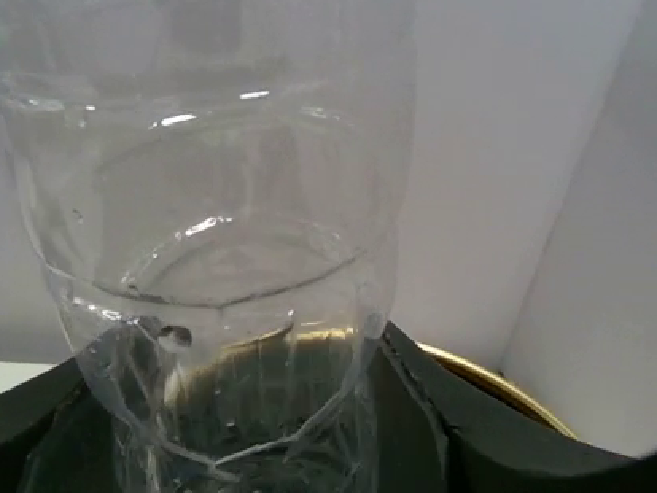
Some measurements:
### Say whether the arm needs to shift left or right to align with the bottle.
[1] left [2] right
1

### Is the bottle still farther away than 0.2m along the line the tool tip is pointing?
[1] Yes [2] No
1

